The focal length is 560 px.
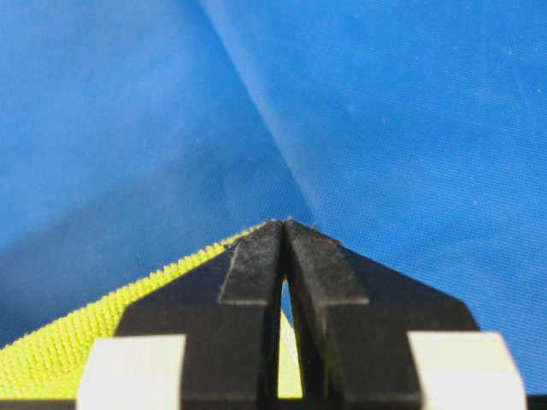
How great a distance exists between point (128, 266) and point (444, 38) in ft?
0.683

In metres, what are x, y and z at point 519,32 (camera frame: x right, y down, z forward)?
(0.137, -0.099, 0.304)

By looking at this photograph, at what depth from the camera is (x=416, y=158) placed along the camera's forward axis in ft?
0.946

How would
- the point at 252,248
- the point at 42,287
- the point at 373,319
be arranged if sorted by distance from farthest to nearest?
the point at 42,287, the point at 252,248, the point at 373,319

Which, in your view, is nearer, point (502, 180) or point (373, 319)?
point (373, 319)

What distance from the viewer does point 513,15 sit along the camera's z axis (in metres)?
0.307

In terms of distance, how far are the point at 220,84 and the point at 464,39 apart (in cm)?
13.6

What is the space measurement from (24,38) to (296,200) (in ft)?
0.575

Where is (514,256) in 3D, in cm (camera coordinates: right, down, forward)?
(12.1, 2.2, 27.5)

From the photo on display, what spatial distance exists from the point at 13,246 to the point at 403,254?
7.68 inches

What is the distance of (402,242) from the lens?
27.7cm

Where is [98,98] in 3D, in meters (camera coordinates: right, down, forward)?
(-0.092, -0.061, 0.298)

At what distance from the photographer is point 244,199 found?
0.931ft

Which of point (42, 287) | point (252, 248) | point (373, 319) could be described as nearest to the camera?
point (373, 319)

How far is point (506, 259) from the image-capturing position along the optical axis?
0.275 meters

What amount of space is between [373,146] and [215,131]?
83 mm

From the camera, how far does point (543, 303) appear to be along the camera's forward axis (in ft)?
0.883

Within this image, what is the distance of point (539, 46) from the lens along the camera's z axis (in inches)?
11.89

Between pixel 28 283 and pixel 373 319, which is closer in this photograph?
pixel 373 319

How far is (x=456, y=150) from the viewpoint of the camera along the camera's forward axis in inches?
11.38

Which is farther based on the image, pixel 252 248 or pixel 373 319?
pixel 252 248

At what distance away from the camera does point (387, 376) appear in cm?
6.9
